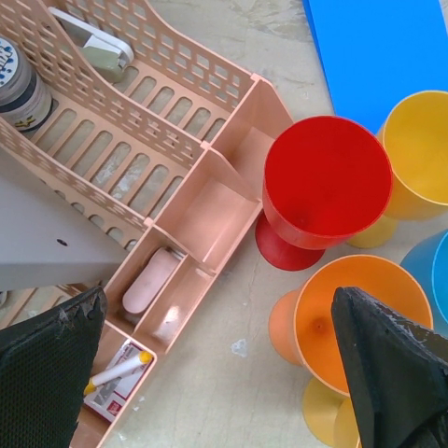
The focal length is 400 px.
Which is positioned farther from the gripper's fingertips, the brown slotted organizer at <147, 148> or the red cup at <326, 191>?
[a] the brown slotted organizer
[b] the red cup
a
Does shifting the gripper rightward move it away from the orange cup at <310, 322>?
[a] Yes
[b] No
b
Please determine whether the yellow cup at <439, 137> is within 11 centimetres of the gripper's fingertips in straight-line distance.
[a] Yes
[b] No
b
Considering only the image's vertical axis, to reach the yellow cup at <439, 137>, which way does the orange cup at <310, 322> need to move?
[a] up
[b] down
a
